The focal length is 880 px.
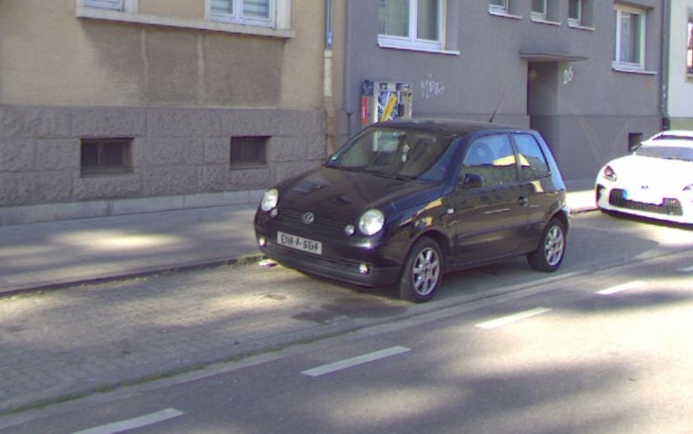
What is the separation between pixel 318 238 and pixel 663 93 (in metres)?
17.0

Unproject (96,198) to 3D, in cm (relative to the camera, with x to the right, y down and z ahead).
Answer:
(-288, -18, 985)

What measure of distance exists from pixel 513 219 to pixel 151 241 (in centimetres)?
347

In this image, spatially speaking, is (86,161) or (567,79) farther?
(567,79)

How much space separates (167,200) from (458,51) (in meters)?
6.71

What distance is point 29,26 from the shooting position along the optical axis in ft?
29.5

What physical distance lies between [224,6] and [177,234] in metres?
3.87

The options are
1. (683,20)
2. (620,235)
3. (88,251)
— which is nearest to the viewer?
(88,251)

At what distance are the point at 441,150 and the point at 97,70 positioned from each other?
395 centimetres

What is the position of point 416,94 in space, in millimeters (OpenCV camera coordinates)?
(1098, -1914, 14537)

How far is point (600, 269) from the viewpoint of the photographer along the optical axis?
387 inches

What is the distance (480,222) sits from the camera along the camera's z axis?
8.10 m

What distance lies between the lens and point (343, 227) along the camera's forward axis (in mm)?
7430

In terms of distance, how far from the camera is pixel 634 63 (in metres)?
21.5

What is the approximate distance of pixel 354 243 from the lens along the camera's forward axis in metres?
7.35

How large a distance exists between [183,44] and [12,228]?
3.38 metres

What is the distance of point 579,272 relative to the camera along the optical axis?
9.56 meters

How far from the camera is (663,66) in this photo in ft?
72.5

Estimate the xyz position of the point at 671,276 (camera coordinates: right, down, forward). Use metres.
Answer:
(3.09, 0.51, 9.39)

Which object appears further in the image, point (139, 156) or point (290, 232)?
point (139, 156)

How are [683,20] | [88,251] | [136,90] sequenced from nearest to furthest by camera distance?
[88,251]
[136,90]
[683,20]

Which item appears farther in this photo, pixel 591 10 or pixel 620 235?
pixel 591 10

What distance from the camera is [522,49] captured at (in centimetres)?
1699
